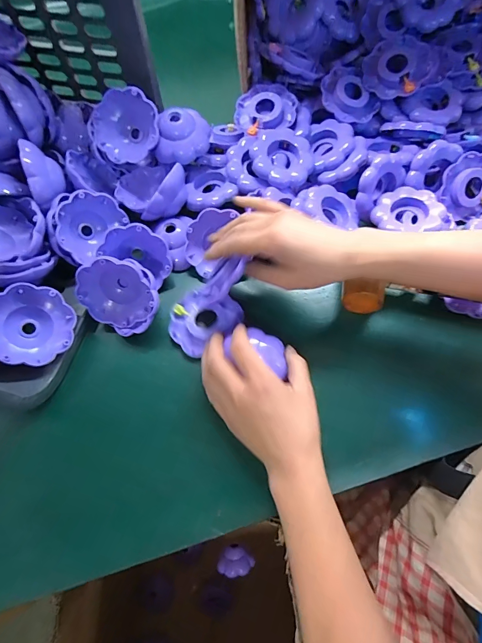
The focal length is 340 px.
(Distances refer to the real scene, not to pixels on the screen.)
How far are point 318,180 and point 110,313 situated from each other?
1.076 feet

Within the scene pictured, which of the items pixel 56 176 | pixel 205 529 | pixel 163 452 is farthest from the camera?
pixel 56 176

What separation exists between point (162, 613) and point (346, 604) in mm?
844

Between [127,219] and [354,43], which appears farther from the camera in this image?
[354,43]

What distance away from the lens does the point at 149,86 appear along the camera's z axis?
1.452ft

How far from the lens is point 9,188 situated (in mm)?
390

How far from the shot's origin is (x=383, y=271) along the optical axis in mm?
329

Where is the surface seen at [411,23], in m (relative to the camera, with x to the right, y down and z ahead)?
(0.235, -0.409, 0.471)

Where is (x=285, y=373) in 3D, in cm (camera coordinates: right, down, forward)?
(4.6, 5.4, 35.7)

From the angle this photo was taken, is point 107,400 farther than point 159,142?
No

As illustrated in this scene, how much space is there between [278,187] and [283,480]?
35.0 centimetres

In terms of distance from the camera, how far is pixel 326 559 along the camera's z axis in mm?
270

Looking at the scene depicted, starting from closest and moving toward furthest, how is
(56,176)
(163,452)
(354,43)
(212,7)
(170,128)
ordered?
(163,452) → (56,176) → (170,128) → (354,43) → (212,7)

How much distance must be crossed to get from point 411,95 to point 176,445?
1.801ft

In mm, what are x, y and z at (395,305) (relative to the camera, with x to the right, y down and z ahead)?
(194, -20, 433)

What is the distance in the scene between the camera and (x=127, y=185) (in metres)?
0.469

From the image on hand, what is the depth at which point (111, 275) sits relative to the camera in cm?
41.0

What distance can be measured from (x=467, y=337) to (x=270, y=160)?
1.090ft

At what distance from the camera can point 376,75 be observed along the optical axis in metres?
0.476

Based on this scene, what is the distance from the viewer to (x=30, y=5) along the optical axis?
0.390m

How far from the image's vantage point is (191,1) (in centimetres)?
77.2

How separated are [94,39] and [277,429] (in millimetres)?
489

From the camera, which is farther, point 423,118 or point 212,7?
point 212,7
